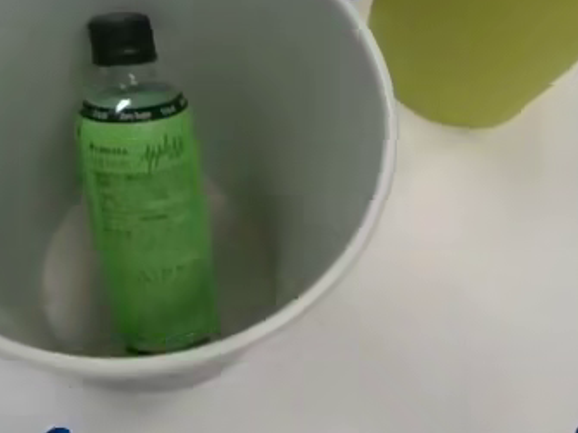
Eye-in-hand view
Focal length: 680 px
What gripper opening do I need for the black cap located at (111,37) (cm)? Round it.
3 cm wide.
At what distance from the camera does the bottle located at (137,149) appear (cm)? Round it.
Estimated at 32 cm.
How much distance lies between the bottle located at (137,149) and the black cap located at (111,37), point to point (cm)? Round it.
Just about 6 cm.
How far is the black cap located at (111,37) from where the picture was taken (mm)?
Maybe 322 mm.
